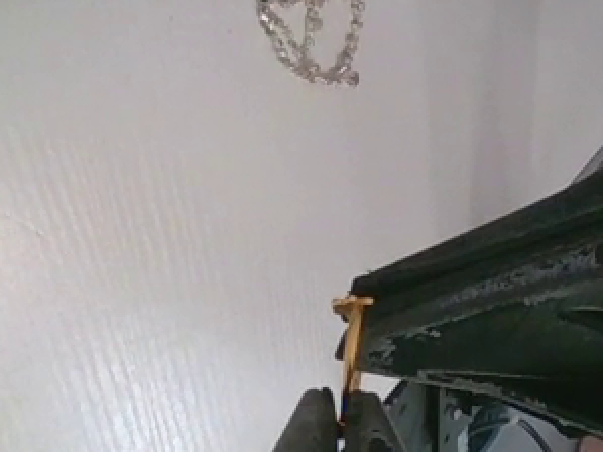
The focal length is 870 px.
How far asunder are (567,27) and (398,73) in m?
0.240

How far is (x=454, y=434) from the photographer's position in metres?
0.580

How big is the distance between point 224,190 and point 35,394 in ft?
0.330

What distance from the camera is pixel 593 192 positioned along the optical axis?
13.6cm

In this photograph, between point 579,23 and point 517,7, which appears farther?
point 579,23

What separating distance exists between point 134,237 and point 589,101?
0.499 meters

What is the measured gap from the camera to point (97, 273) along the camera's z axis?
27.5cm

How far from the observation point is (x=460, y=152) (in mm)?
492

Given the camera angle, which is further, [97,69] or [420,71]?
[420,71]

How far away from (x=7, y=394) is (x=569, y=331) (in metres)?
0.175

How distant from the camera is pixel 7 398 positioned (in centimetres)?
25.5

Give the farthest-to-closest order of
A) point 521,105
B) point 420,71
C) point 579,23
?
point 579,23 → point 521,105 → point 420,71

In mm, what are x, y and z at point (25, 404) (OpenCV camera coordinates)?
(-83, 54, 262)

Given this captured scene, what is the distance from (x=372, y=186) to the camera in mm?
412

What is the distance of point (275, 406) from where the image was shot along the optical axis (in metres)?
0.383

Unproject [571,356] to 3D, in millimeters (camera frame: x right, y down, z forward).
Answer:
(48, 23, 148)

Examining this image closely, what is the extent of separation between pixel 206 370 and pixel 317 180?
9.4 cm

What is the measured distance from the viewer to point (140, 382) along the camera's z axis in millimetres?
303

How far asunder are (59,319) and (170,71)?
0.085m

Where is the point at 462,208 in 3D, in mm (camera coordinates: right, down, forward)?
(96, -10, 511)

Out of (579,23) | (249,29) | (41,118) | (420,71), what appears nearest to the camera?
(41,118)

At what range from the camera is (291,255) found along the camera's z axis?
0.367 m

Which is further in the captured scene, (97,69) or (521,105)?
(521,105)
